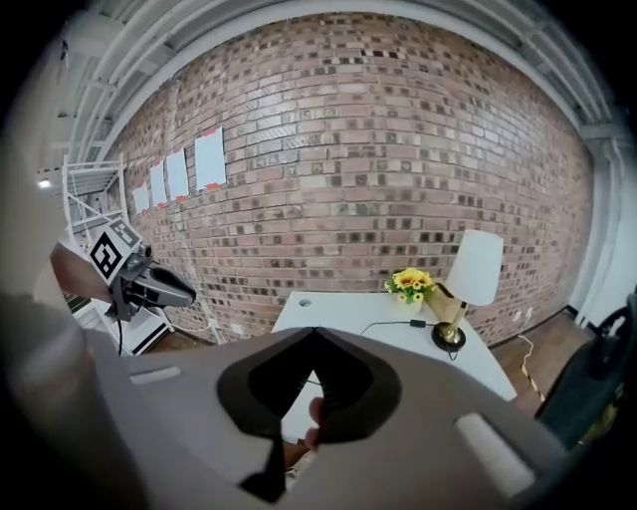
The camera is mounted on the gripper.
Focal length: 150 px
**Question:** Which of the spot at pixel (432, 191) and the spot at pixel (372, 283) is the camera farther from?
**Answer:** It would be the spot at pixel (372, 283).

**Question:** i need the depth for the spot at pixel (335, 181)
Answer in cm. A rough figure will do.
**Answer:** About 58 centimeters.

**Question:** Estimate the distance from the camera to the spot at pixel (258, 128). Answer in cm. A rough figure will do.
**Answer:** Estimated at 53 centimeters.

**Question:** Where along the depth axis is the spot at pixel (436, 239), counting from the camera? Answer in cm. A rough figure will do.
**Answer:** 60 centimeters, roughly.

**Question:** How far does the spot at pixel (214, 238) lie from the point of view of this shot? Answer in cm. A rough figure will do.
**Answer:** 75 centimeters from the camera.

**Question:** how far away is the spot at pixel (432, 191) from the spot at pixel (372, 283)
Answer in cm. A rough figure will do.
**Answer:** My estimate is 51 centimeters.

**Question:** Looking at this photo, what's the depth of the spot at pixel (382, 290)? Answer in cm. A rough figure will do.
**Answer:** It's roughly 72 centimeters from the lens.

